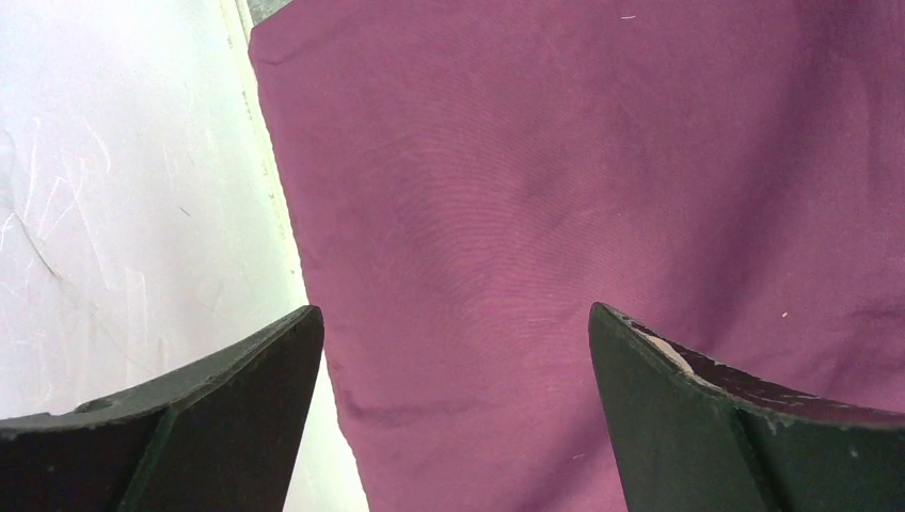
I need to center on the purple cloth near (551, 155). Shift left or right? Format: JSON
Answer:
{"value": "right"}
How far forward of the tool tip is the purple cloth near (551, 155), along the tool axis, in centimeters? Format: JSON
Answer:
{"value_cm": 14.5}
